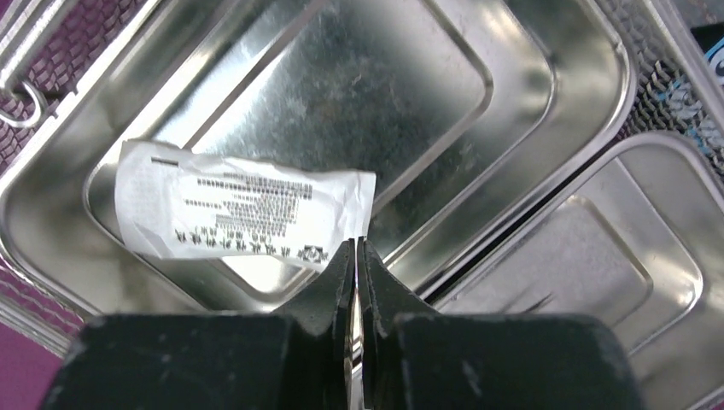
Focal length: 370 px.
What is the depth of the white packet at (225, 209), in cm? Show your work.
Actual size ≈ 12.6 cm
Endpoints: (115, 194), (367, 229)
Apparent size = sqrt((367 - 115)^2 + (229 - 194)^2) = 254 px
Distance = focal length * actual size / apparent size = 370 * 12.6 / 254 = 18.4 cm
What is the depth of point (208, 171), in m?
0.177
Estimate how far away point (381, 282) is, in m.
0.098
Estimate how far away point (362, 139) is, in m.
0.188
